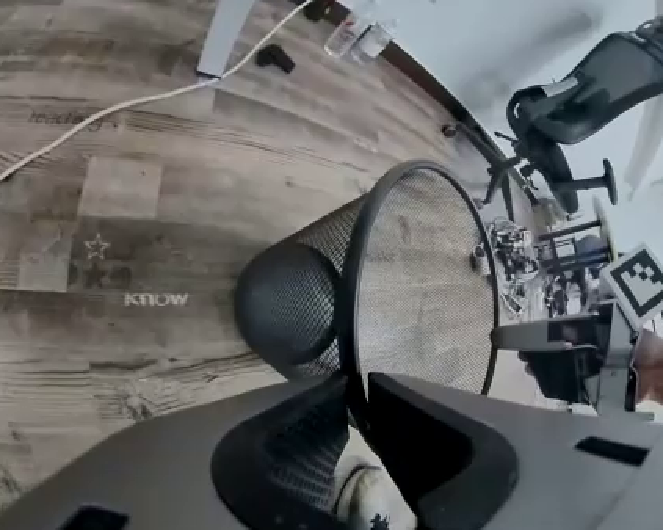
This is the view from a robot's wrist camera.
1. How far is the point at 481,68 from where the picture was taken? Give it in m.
0.815
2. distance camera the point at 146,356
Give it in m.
0.268
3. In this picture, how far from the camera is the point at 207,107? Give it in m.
0.376
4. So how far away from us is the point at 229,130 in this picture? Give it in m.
0.395
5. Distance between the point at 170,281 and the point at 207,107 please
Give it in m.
0.326
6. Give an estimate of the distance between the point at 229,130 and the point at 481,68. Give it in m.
1.242
